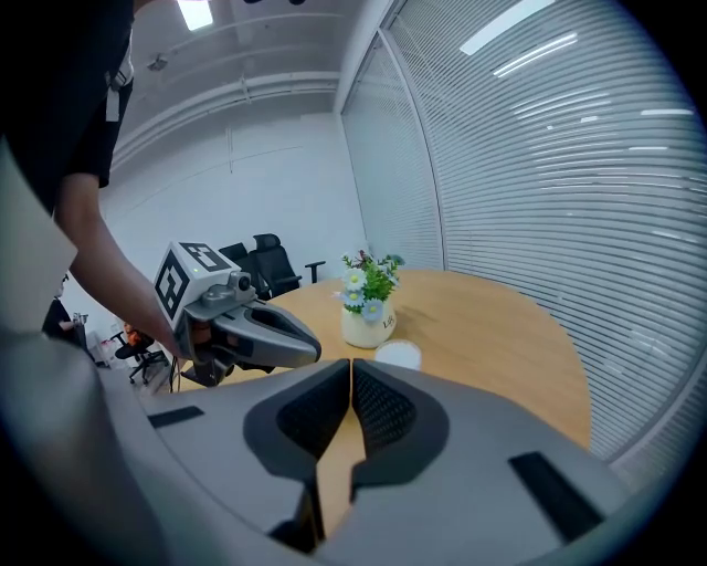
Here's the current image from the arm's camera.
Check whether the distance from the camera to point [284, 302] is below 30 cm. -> No.
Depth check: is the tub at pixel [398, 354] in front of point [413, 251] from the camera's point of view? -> Yes.
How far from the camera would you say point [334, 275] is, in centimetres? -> 200.2
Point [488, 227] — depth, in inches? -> 20.8
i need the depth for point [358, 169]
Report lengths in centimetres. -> 147.1
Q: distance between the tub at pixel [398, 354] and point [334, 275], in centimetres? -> 183.6
